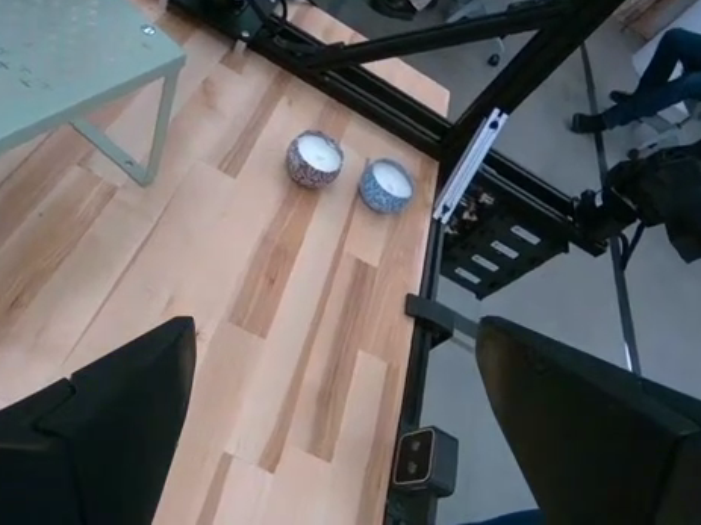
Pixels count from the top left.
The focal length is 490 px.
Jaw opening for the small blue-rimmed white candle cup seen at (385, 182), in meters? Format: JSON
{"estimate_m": 0.068}
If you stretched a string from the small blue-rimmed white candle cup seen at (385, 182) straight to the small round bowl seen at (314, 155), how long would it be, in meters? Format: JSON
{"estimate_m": 0.102}
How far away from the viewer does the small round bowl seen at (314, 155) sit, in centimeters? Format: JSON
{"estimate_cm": 58.8}
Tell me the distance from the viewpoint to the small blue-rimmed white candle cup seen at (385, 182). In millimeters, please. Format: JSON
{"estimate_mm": 624}
